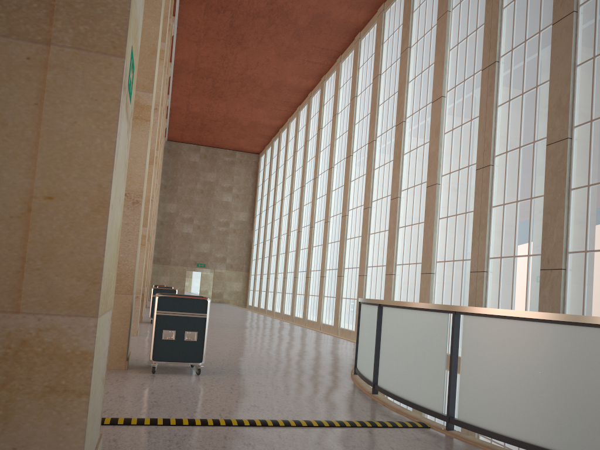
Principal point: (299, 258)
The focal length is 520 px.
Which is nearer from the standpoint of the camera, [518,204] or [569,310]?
[569,310]

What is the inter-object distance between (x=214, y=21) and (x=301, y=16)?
209 inches

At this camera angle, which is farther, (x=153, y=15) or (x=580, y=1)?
(x=580, y=1)

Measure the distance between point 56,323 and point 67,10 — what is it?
2420mm

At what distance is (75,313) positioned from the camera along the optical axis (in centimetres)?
395

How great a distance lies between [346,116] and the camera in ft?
104

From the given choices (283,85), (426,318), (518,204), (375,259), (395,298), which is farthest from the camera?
(283,85)

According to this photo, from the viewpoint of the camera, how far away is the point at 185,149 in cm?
5733

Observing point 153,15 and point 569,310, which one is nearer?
point 153,15

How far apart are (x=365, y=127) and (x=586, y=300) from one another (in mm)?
18070

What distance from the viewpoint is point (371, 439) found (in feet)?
21.6

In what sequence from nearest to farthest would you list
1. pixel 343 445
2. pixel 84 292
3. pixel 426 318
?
pixel 84 292
pixel 343 445
pixel 426 318

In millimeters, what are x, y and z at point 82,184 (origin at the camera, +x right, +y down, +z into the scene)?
(-1678, -578, 4008)

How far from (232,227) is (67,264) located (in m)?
55.0

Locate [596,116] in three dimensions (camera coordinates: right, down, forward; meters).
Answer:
(7.51, -3.59, 13.11)

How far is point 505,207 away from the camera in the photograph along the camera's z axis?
53.3 feet

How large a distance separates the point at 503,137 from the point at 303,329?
13.3m

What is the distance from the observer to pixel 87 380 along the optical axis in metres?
3.95

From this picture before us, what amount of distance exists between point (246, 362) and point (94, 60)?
9347 millimetres

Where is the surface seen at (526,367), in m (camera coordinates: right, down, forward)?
(2.75, 1.32, 6.29)

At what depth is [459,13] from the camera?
20081 mm

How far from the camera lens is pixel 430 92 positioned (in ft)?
71.3

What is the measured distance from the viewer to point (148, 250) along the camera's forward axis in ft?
75.9
